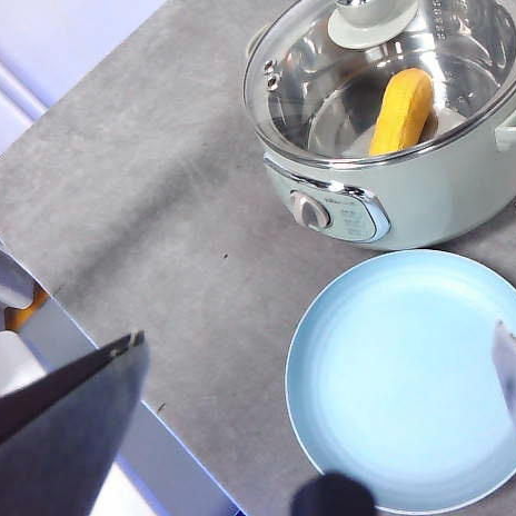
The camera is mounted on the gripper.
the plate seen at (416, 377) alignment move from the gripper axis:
3 in right and 6 in down
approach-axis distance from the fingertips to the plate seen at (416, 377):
8 in
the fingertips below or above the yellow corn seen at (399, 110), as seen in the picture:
below
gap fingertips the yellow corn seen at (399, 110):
13 in
